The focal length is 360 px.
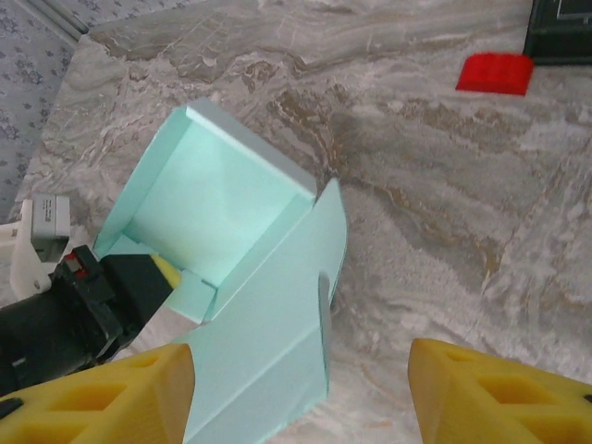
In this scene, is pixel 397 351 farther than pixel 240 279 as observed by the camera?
Yes

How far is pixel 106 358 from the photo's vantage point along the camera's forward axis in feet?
0.833

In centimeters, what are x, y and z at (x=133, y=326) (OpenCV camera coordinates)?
(-11.7, 7.5, 25.7)

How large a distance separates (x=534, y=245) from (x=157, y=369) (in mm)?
323

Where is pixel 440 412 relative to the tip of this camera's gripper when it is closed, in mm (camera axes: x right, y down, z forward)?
(29, 4, -18)

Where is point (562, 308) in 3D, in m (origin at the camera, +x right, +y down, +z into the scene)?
(0.210, 0.068, 0.282)

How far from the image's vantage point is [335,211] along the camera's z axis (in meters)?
0.208

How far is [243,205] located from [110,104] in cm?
43.8

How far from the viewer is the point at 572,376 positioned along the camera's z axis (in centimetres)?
26.8

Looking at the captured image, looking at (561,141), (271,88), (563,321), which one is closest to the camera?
(563,321)

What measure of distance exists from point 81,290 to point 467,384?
0.228 meters

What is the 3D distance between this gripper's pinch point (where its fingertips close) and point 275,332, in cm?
10.3

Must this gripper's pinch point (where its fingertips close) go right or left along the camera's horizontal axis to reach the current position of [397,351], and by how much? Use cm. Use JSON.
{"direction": "right", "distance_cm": 8.7}

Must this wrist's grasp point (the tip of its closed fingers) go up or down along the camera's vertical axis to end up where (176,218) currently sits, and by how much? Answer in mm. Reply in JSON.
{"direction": "up", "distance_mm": 38}

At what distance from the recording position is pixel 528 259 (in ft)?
0.988

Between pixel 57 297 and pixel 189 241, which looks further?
pixel 189 241

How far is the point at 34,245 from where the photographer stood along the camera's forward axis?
0.829 ft

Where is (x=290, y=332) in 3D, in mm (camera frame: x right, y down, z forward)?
(-3, 54, 177)

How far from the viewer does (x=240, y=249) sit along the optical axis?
30.9 centimetres

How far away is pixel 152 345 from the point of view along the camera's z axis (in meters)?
0.417

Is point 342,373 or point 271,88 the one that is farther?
point 271,88

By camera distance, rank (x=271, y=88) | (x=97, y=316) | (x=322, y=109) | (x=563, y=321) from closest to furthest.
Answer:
1. (x=97, y=316)
2. (x=563, y=321)
3. (x=322, y=109)
4. (x=271, y=88)

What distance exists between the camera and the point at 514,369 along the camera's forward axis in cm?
7.3

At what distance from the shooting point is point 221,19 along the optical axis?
544 mm

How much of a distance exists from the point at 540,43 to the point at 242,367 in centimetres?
37.1

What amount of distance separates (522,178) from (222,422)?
311 millimetres

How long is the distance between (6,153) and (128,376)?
2.450 feet
